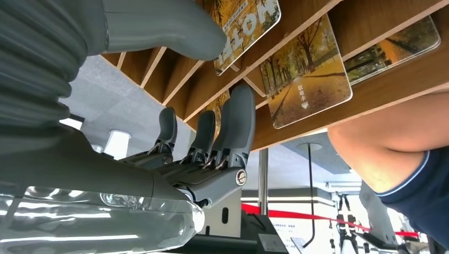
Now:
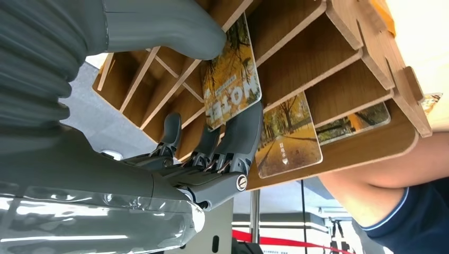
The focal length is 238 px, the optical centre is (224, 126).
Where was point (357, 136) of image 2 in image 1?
[393, 70]
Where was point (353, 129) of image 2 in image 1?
[389, 62]
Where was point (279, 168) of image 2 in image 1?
[298, 114]
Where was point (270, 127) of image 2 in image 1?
[286, 69]
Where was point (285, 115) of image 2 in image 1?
[304, 51]
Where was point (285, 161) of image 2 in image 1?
[304, 105]
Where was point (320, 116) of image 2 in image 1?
[349, 46]
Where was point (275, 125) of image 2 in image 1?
[292, 65]
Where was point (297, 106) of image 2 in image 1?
[320, 38]
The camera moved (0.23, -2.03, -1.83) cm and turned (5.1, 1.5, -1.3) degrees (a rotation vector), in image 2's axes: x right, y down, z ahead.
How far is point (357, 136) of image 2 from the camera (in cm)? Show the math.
In image 1: (393, 70)
Lens distortion: small
With the camera's turn undone = (393, 70) rotated by (-5.1, -1.5, 1.3) degrees = (382, 96)
Disparity in y = 96 - 136 = -40 px
Pixels from centre = 96 - 126 = -30 px
Depth = (focal length * move down - pixels from centre * move ahead) / disparity = (238 * (-2.03) - (-30) * (-1.83)) / (-40) = (-483.14 - 54.9) / (-40) = -538.04 / (-40) = 13.5 cm
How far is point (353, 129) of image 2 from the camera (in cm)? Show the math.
In image 1: (389, 62)
Lens distortion: small
With the camera's turn undone = (389, 62) rotated by (-5.1, -1.5, 1.3) degrees = (378, 89)
Disparity in y = 89 - 129 = -40 px
Pixels from centre = 89 - 126 = -37 px
Depth = (focal length * move down - pixels from centre * move ahead) / disparity = (238 * (-2.03) - (-37) * (-1.83)) / (-40) = (-483.14 - 67.71) / (-40) = -550.85 / (-40) = 13.8 cm
